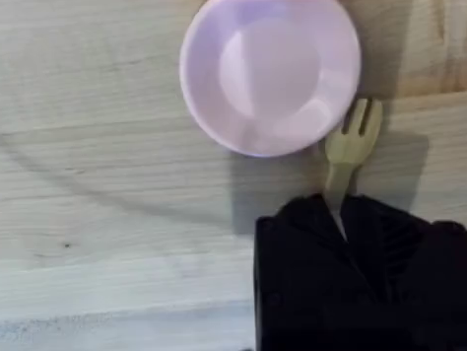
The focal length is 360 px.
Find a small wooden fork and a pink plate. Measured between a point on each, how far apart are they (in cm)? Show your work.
Small wooden fork: pixel (353, 134), depth ≈ 19.0 cm
Pink plate: pixel (270, 76), depth ≈ 16.4 cm
Gap across the image ≈ 5.1 cm
Depth gap = 19.0 - 16.4 = 2.6 cm
Straight-line distance = √(gap across the image² + depth gap²) = √(5.1² + 2.6²) = 5.7 cm
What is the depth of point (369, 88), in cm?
17.5
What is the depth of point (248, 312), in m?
0.258
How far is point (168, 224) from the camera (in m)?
0.213
